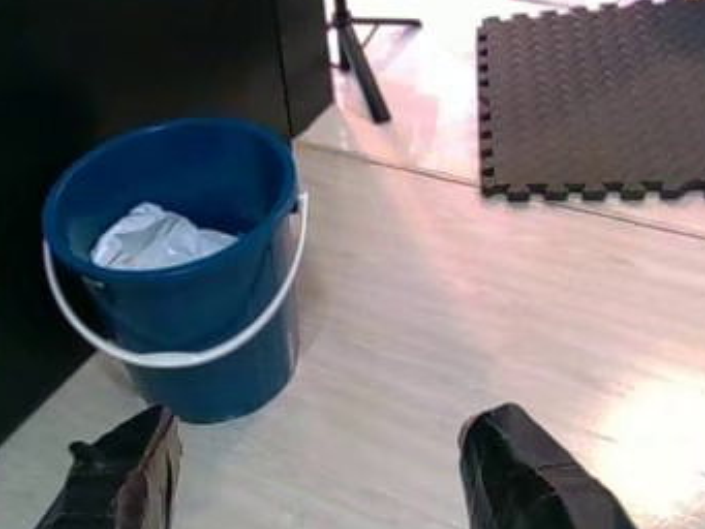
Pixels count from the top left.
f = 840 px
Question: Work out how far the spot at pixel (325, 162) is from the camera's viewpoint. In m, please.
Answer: 1.305 m

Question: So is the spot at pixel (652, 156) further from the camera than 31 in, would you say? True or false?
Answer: True

